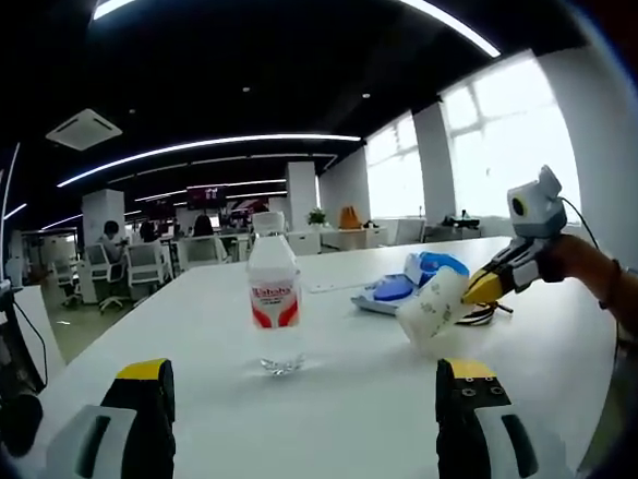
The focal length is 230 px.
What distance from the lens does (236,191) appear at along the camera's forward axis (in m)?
5.294

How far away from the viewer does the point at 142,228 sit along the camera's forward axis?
2642mm

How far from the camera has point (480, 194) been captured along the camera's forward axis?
2210 mm

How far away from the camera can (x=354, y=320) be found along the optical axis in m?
0.369

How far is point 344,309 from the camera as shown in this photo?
0.420 m

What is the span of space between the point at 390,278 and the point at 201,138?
4.443 m

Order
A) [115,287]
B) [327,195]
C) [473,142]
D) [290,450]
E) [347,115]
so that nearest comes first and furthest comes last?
[290,450], [473,142], [115,287], [347,115], [327,195]

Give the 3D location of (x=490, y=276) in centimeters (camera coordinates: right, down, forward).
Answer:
(19.4, 3.7, 20.7)

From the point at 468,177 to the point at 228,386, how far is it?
120.62 inches

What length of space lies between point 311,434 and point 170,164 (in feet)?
19.456

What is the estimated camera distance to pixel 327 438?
0.441 feet

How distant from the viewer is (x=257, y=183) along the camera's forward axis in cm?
549.1

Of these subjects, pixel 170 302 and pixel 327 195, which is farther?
pixel 327 195

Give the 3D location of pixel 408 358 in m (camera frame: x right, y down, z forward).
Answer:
(0.110, 0.141, 0.239)

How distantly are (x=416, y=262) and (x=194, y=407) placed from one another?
1.540ft

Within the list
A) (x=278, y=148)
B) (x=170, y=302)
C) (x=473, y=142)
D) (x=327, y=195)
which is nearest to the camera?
(x=170, y=302)

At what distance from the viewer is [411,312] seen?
0.247m

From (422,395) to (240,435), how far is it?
172 mm

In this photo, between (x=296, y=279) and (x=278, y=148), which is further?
(x=278, y=148)

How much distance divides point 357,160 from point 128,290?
17.060 feet

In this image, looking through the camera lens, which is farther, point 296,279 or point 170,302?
point 170,302

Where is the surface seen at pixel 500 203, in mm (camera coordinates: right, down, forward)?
(1975, -433, 1936)

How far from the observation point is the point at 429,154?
2948mm
